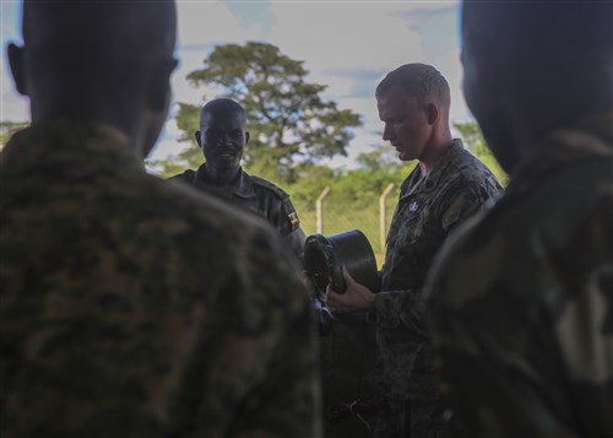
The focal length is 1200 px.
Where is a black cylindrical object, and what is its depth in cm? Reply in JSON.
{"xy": [337, 258], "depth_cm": 308.4}
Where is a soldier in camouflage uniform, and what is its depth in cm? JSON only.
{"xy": [416, 244], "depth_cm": 284.8}
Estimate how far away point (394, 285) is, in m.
2.920
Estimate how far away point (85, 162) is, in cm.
176.0
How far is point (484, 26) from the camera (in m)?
1.887
